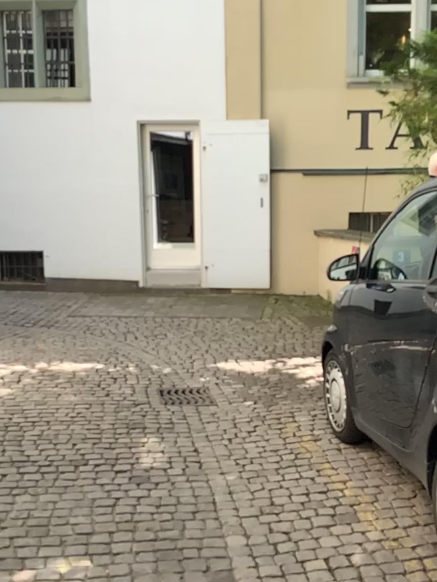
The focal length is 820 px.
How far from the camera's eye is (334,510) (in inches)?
146

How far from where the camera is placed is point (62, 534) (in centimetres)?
347

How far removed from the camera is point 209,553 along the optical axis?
3.30 m

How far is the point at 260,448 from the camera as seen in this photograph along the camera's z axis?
4.60m

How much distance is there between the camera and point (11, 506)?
3.76 meters

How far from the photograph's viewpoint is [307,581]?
10.00 ft
